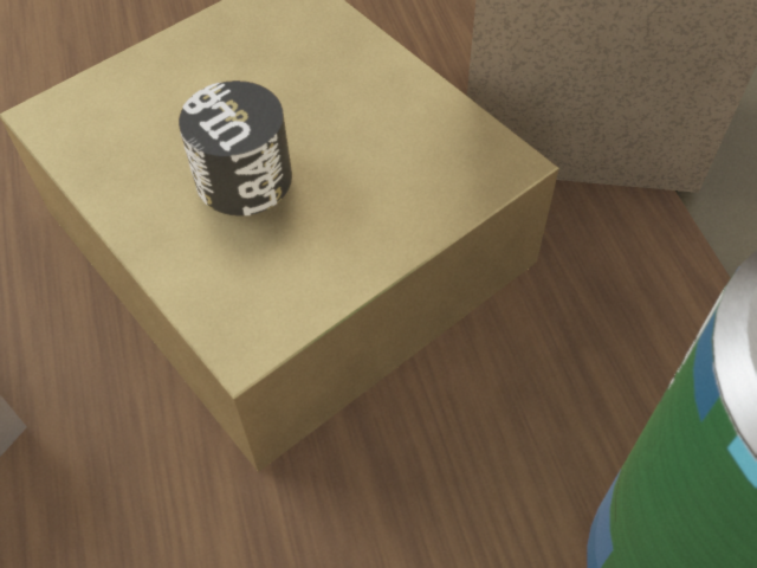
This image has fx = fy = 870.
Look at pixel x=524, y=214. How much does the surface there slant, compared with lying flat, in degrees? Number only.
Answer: 90
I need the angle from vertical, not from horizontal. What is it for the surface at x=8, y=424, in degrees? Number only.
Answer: 0
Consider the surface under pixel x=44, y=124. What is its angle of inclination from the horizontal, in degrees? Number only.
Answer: 0
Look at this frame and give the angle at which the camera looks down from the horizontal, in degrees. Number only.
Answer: 56
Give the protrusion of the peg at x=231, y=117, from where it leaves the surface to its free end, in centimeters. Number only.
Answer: 2.5
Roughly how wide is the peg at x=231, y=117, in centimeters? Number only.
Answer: 2.8
